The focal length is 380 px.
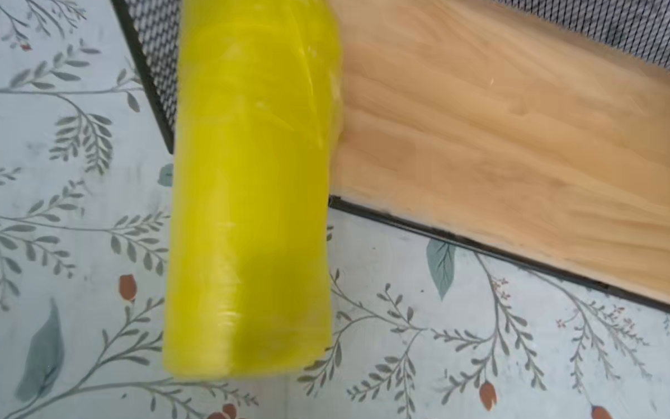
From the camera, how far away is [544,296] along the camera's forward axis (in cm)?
16.7

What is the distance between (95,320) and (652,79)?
31.1cm

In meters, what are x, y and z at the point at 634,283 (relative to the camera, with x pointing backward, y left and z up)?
(-0.161, -0.141, -0.032)

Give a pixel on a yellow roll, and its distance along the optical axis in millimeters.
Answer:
(249, 160), 111 millimeters

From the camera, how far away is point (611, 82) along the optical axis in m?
0.21

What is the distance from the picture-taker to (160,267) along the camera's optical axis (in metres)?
0.15

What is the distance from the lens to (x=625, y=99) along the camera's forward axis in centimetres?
20.6

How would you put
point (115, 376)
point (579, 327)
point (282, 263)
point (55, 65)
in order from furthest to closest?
point (55, 65) > point (579, 327) > point (115, 376) > point (282, 263)

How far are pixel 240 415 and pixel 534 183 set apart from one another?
0.522ft

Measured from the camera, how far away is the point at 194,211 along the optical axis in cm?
10.7

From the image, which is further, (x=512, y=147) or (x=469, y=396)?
(x=512, y=147)

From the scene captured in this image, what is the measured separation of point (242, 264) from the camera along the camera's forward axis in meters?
0.10

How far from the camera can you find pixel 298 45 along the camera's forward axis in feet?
0.42

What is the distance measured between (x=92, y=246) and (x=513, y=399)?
0.587 feet

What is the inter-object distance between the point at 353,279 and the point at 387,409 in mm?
50

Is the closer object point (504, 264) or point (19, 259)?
point (19, 259)

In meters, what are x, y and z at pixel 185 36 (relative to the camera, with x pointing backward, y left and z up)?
(-0.127, 0.046, 0.051)

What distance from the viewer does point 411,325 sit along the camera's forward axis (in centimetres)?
15.5
